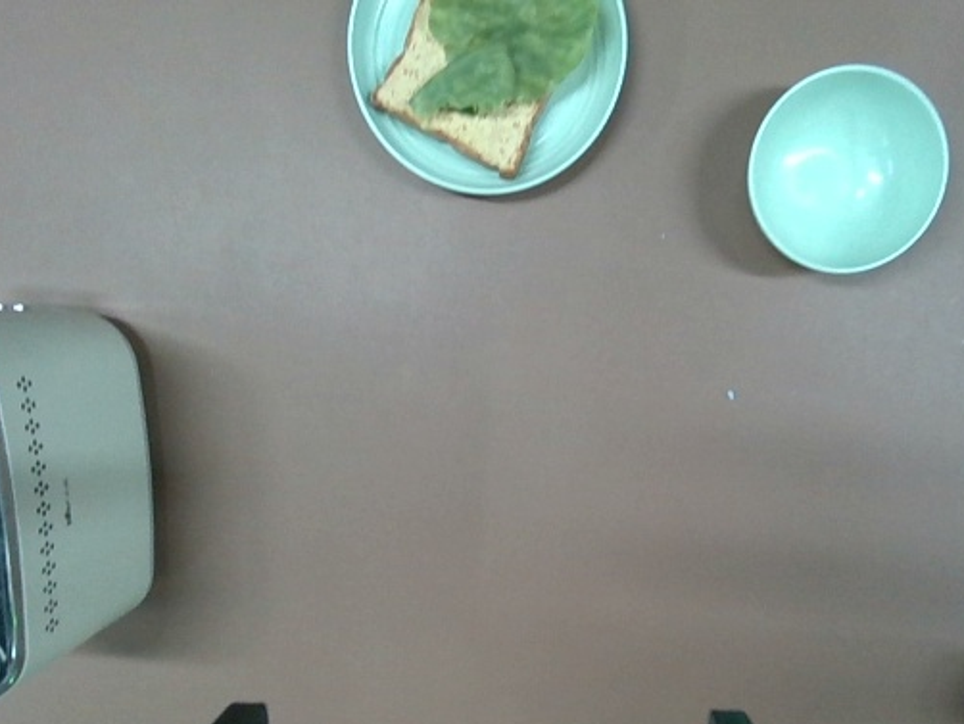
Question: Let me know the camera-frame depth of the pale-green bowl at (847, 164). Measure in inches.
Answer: Depth: 21.1 in.

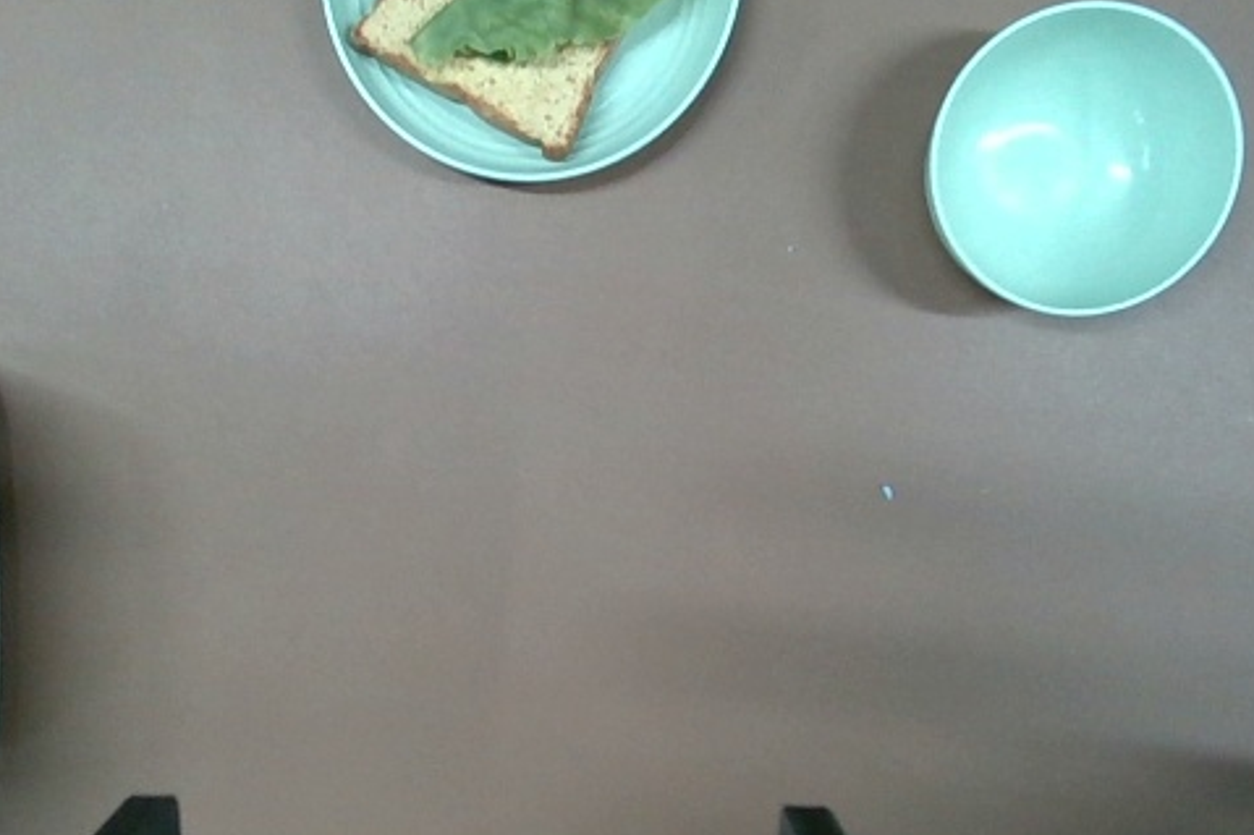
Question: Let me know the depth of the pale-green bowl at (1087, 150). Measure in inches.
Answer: Depth: 18.8 in.

